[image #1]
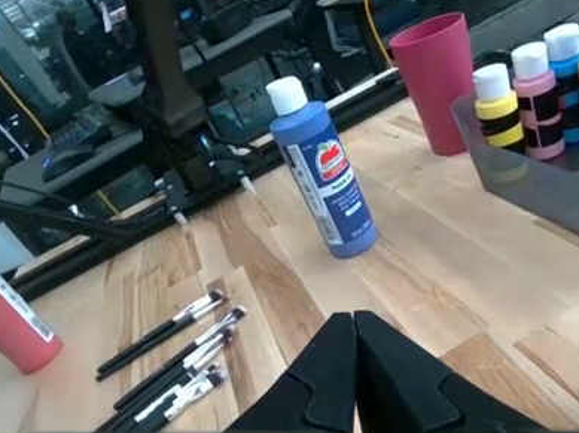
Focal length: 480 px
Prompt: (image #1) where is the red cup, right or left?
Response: right

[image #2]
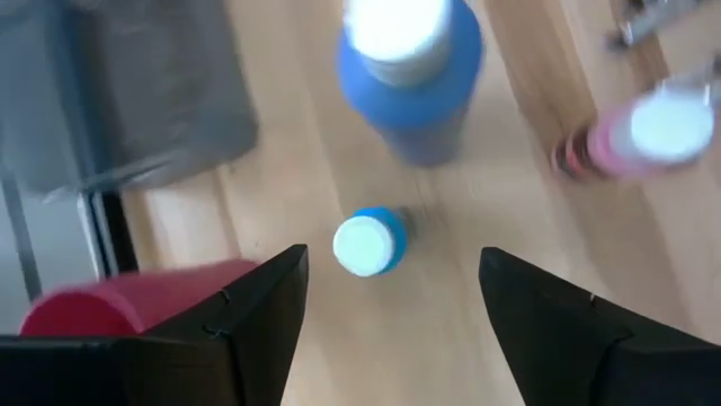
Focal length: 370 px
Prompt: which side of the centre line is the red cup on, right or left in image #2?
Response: left

